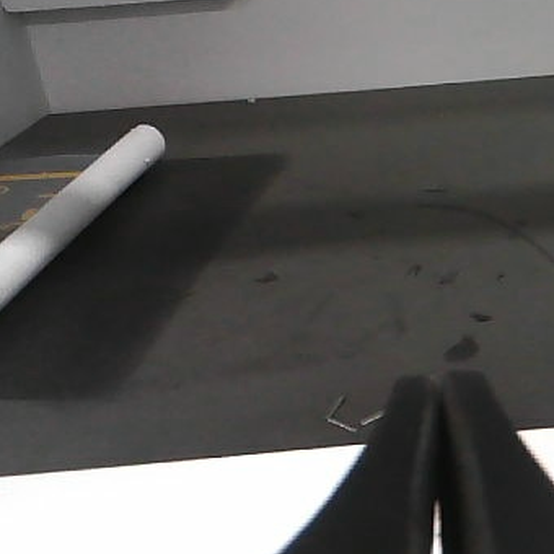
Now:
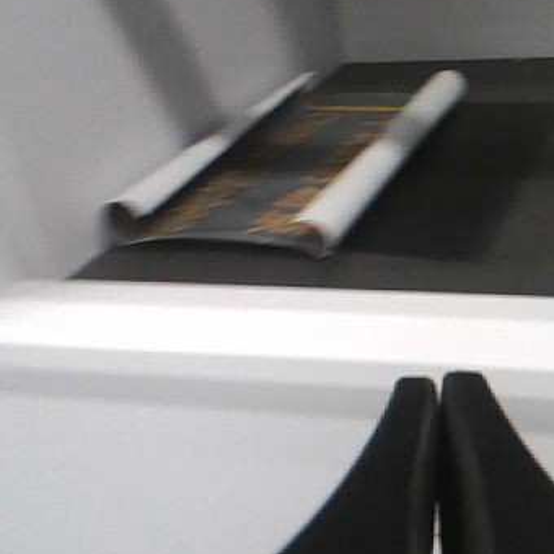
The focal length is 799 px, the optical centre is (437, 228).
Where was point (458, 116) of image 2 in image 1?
[154, 180]
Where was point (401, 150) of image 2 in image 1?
[48, 241]
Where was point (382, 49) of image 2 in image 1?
[91, 97]
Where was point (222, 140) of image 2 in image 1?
out of view
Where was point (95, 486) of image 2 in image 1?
out of view
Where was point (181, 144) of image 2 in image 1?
out of view
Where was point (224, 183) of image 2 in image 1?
out of view
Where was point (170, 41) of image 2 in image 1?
out of view
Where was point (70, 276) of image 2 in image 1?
out of view
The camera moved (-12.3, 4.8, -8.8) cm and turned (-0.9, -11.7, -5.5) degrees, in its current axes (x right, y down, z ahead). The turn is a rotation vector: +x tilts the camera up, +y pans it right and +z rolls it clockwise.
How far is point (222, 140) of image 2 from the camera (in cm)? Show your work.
Same point in image 1: out of view, so can't triangulate
Depth ≈ 73.8 cm
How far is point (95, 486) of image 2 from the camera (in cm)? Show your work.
Same point in image 1: out of view, so can't triangulate
Depth ≈ 52.0 cm
